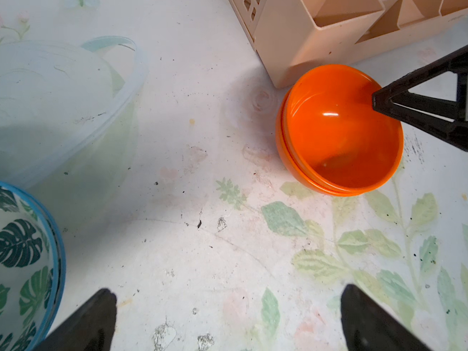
**Question:** How far ahead of your fingertips is the top orange bowl @ (x=345, y=141), counting only the way the gripper faces?
**Answer:** About 169 mm

**Question:** you're the gripper. is the beige file organizer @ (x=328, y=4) less than 190 mm from your fingertips? (Y/N)
**Answer:** N

**Question:** Would a move to the left bring the gripper in line with the top orange bowl @ (x=345, y=141)? (Y/N)
**Answer:** N

